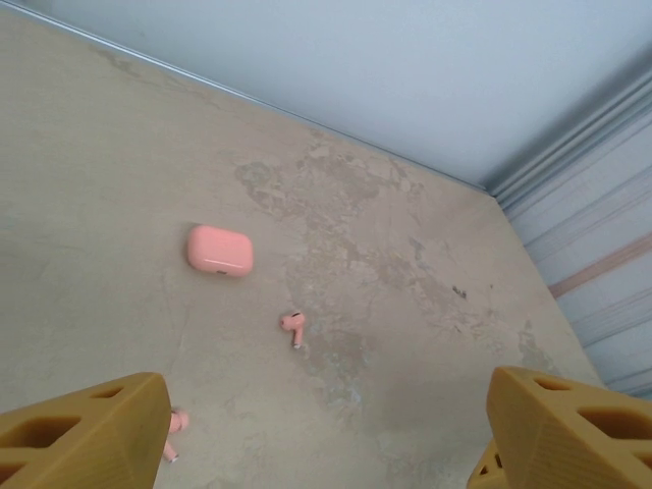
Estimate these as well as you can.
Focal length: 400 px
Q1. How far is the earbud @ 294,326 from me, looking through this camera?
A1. 36.4 cm

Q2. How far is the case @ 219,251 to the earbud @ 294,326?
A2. 9.6 cm

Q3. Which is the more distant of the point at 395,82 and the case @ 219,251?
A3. the point at 395,82

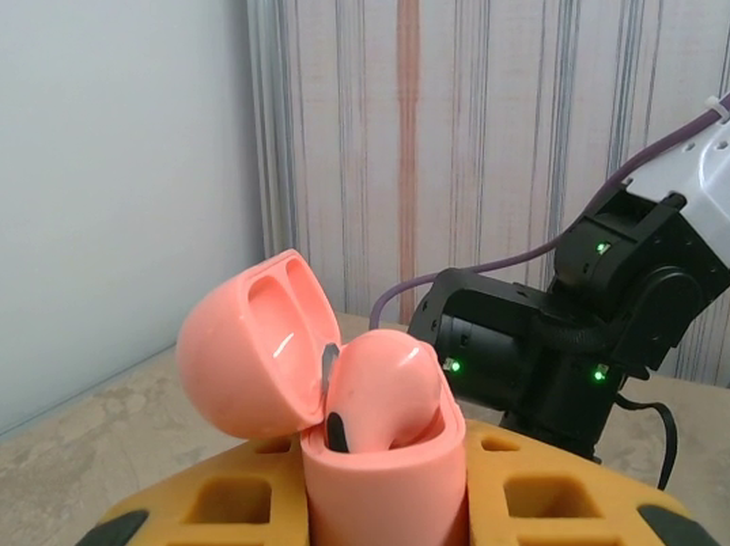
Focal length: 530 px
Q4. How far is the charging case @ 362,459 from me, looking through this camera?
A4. 6.2 cm

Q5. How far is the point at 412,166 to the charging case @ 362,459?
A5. 78.0 cm

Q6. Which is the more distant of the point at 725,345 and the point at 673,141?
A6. the point at 725,345

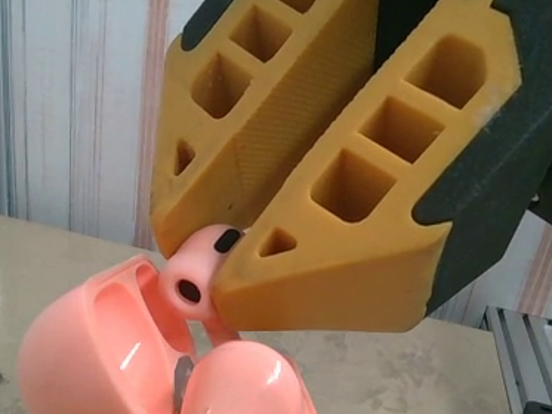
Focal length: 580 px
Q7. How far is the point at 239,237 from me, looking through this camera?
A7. 10.4 cm

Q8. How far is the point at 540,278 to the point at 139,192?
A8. 53.4 cm

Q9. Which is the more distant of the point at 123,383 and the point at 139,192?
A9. the point at 139,192

